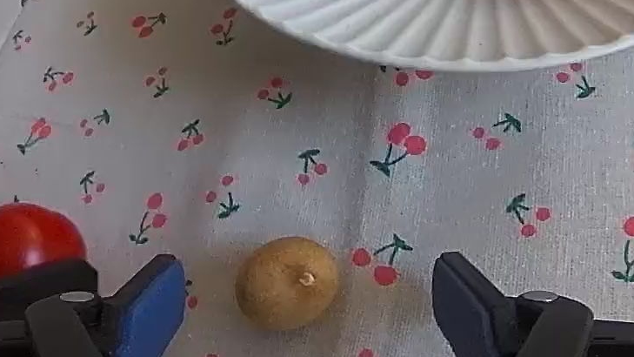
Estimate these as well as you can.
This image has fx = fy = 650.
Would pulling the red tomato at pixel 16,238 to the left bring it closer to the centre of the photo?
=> no
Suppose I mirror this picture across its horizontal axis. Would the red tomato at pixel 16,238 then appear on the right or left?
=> left
